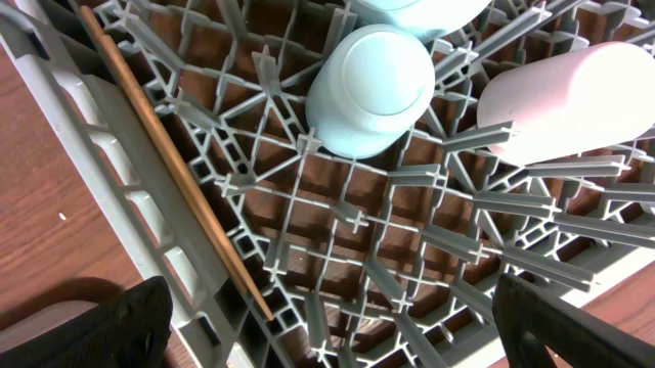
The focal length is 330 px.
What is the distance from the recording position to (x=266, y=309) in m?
0.25

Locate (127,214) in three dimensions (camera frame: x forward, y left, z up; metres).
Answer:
(0.171, 0.102, -0.016)

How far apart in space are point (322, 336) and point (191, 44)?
237mm

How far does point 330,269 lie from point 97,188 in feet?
0.59

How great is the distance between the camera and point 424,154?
0.925ft

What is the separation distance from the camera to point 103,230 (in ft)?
0.87

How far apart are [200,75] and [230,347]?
0.656 feet

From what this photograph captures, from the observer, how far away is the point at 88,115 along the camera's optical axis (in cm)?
19.9

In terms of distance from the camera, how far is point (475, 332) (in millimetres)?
283

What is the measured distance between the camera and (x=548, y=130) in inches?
8.00

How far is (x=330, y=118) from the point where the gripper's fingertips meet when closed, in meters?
0.12

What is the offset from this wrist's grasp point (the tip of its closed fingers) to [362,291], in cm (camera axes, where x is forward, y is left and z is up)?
(17.6, -3.1, -5.4)

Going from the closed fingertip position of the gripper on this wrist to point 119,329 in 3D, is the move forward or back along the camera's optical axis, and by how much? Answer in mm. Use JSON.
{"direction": "back", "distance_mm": 23}

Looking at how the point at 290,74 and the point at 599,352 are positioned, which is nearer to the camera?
the point at 599,352

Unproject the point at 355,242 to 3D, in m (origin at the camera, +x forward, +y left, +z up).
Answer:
(0.281, -0.026, -0.051)

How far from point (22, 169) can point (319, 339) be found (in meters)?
0.27

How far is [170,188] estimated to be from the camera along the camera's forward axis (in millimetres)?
233

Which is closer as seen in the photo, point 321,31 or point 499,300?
point 499,300

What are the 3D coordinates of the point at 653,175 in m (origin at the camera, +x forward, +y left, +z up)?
(0.291, -0.290, 0.006)

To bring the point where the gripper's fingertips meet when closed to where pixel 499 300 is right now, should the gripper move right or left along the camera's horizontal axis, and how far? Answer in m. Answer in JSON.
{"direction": "right", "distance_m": 0.050}

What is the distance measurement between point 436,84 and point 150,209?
229 mm

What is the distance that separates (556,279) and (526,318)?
0.18m

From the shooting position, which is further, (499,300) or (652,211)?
(652,211)

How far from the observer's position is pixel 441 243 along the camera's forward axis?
0.24 m

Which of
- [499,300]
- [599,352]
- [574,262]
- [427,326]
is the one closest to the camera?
[599,352]

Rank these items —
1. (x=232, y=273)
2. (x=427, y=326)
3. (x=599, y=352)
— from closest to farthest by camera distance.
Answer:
(x=599, y=352) → (x=232, y=273) → (x=427, y=326)

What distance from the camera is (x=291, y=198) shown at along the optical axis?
0.26 m
